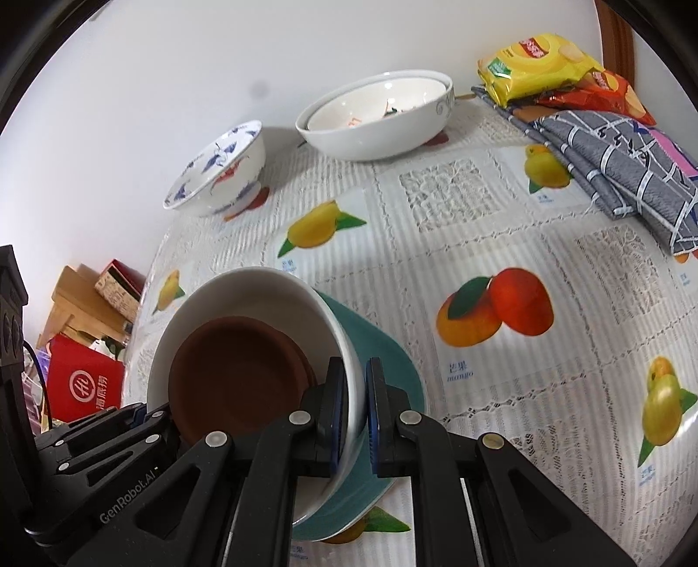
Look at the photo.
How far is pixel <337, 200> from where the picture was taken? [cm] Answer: 25.4 centimetres
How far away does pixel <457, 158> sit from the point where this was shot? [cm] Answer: 23.2 centimetres
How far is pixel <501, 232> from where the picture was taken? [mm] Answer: 184 millimetres
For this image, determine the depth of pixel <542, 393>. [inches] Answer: 4.9 inches
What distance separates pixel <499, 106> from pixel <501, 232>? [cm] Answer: 24.0 centimetres
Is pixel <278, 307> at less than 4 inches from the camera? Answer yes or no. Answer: no
